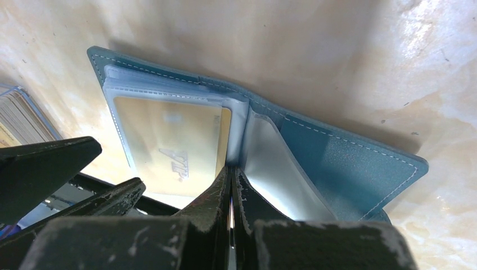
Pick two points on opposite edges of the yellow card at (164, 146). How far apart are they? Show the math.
Real span: about 5.6 cm
Opposite edges: (127, 143), (222, 153)
Span in pixels = sqrt((222 - 127)^2 + (153 - 143)^2) = 96 px
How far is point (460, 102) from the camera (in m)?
0.08
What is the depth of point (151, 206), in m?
0.26
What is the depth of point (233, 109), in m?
0.11
